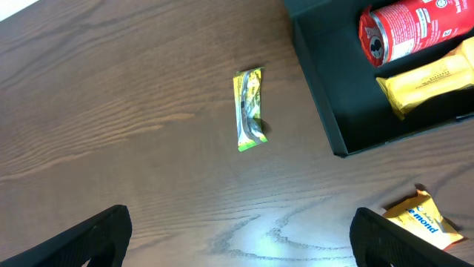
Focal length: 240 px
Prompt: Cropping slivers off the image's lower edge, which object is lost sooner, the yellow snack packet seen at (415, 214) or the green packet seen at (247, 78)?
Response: The yellow snack packet

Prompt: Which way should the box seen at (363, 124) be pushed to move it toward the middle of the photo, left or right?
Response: Left

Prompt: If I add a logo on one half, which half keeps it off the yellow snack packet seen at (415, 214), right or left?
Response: Left

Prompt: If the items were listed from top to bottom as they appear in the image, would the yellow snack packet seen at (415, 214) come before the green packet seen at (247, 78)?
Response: No

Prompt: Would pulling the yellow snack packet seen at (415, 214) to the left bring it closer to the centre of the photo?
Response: Yes

